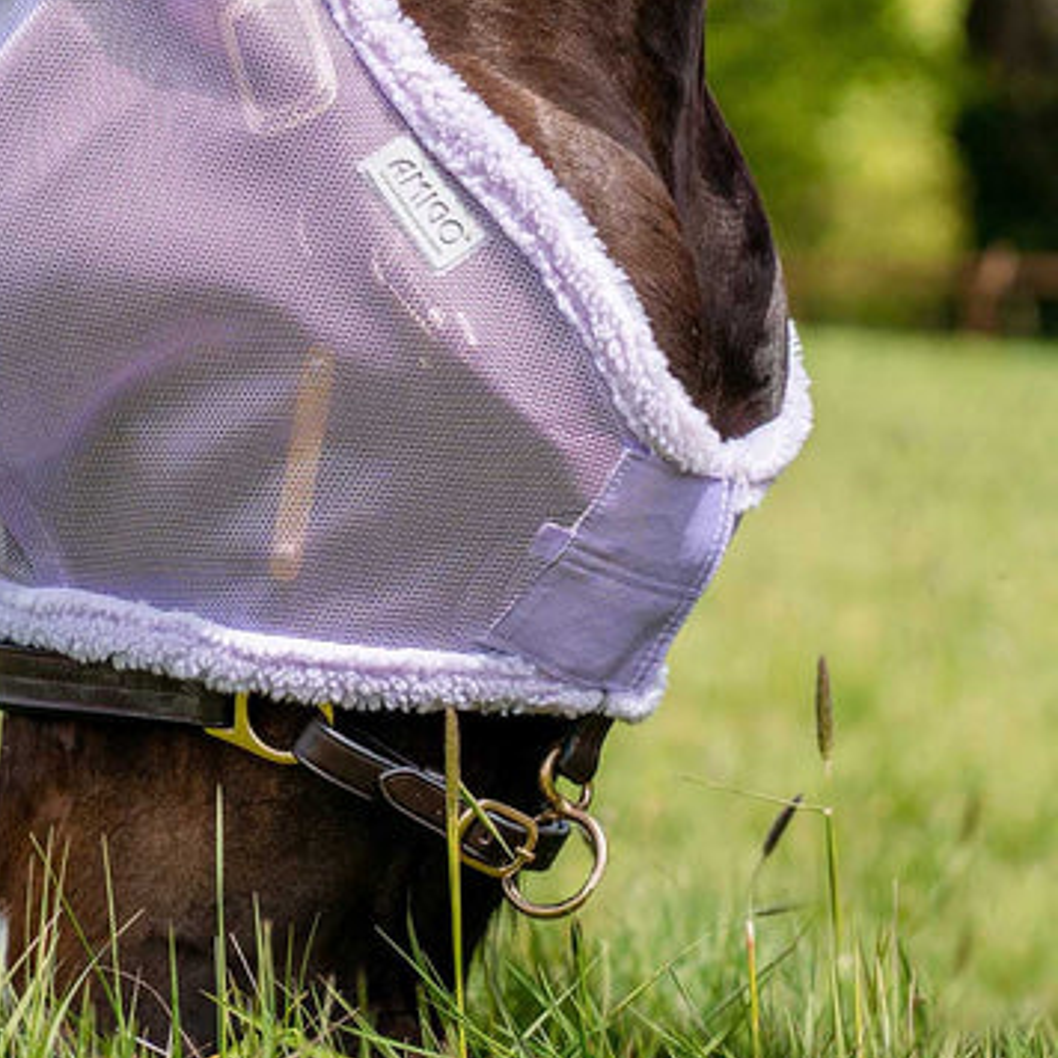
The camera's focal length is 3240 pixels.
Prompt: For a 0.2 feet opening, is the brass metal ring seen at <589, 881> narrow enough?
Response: yes

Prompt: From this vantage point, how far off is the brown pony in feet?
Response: approximately 4.3 feet

